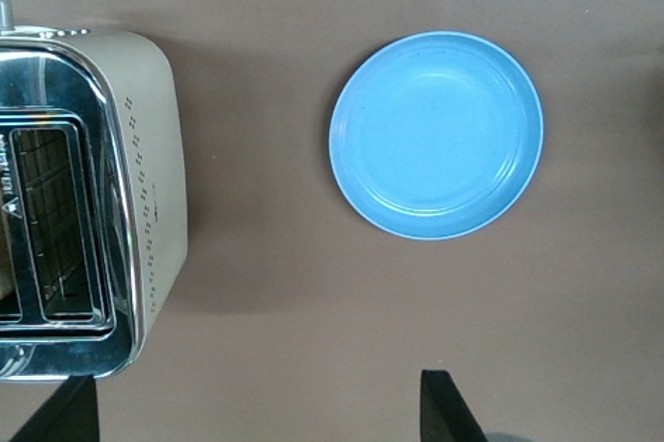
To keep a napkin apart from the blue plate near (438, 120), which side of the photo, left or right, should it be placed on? left
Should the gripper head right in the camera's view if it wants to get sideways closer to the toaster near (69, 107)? no
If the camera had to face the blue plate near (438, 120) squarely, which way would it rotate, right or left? right
